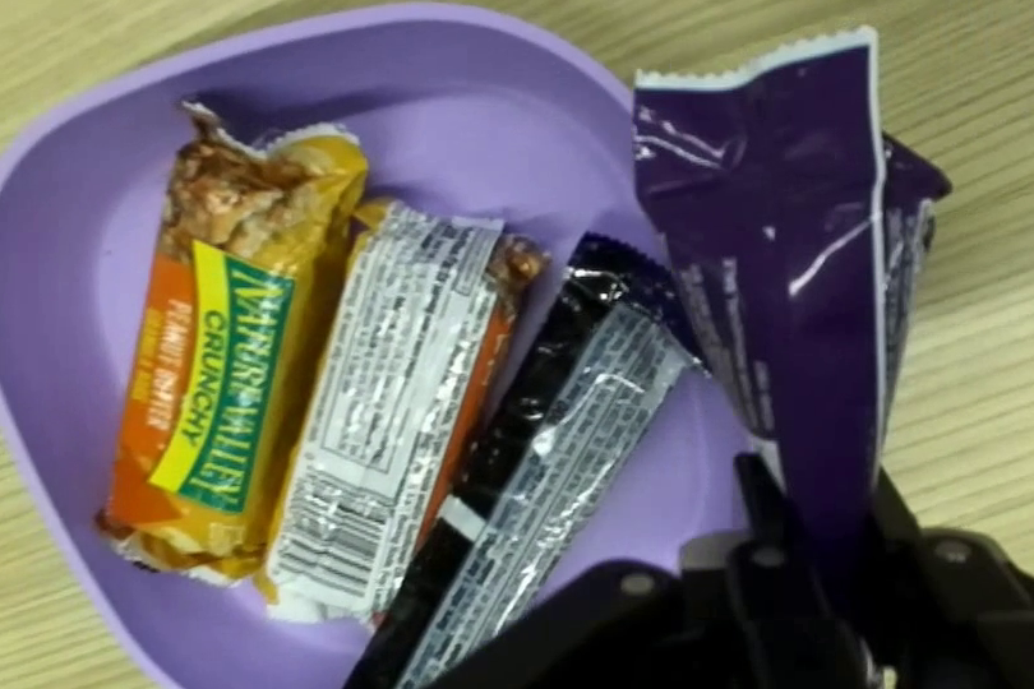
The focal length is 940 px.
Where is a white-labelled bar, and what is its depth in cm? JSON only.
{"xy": [388, 406], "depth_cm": 22.6}
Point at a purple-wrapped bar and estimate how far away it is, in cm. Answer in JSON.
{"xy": [778, 248], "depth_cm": 12.5}
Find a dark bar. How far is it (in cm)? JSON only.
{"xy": [546, 476], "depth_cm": 23.3}
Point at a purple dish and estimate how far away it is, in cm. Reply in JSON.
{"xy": [464, 134], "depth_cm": 23.2}
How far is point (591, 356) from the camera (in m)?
0.224
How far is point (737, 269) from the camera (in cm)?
12.7
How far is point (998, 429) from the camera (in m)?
0.250
